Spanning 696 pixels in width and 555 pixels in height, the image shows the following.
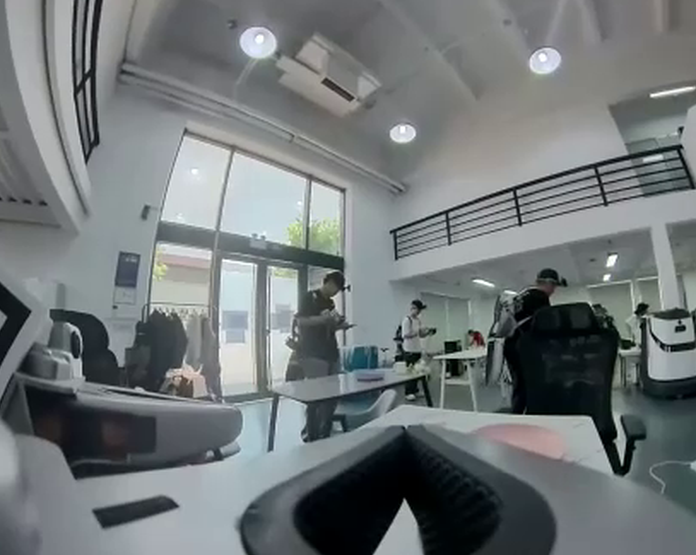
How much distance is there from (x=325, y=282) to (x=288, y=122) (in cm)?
377.4

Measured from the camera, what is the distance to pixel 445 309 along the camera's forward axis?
7.103 meters

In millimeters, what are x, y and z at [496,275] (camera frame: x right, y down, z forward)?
(3500, -96, 5441)

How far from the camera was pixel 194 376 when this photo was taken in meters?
3.276

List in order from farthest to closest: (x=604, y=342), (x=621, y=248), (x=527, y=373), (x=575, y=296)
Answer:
(x=575, y=296), (x=621, y=248), (x=527, y=373), (x=604, y=342)

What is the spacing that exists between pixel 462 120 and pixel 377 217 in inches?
120.05

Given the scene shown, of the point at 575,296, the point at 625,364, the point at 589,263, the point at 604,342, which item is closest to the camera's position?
the point at 604,342

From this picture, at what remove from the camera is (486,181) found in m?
4.537

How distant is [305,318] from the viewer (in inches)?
95.06

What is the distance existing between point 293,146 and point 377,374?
189.53 inches

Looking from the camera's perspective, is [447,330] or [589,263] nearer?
[589,263]

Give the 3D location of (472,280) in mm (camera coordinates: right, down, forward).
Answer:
(3072, 45, 5873)

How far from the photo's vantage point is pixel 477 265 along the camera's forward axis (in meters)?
4.731

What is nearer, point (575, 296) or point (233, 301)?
point (233, 301)

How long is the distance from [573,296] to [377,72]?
23.969 feet

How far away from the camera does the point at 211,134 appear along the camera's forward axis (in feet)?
13.703

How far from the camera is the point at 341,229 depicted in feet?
19.189

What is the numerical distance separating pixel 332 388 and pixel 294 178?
4810 millimetres

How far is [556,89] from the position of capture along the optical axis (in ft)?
11.041

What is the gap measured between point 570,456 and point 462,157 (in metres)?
5.927

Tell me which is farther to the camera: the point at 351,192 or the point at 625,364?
the point at 351,192

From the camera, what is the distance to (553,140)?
137.26 inches

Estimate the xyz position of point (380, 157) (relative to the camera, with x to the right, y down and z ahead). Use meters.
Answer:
(0.728, -3.019, 6.216)
